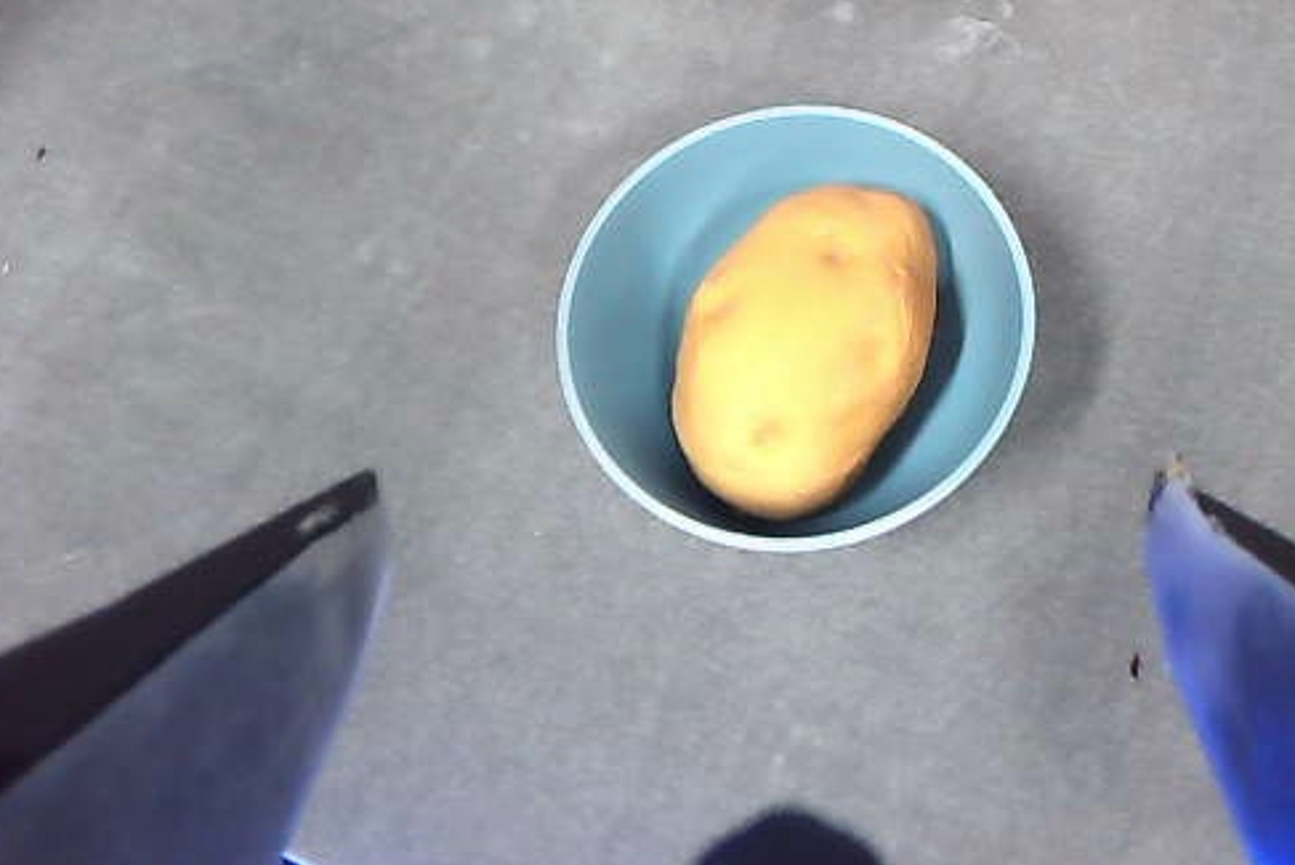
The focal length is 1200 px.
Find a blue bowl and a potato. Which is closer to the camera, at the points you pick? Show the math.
Blue bowl: at (610, 336), depth ≈ 32.6 cm
Potato: at (804, 347), depth ≈ 29.5 cm
Comparison: 29.5 < 32.6
Closer: potato
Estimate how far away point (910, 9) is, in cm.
40.1
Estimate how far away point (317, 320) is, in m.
0.380
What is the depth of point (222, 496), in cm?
36.0
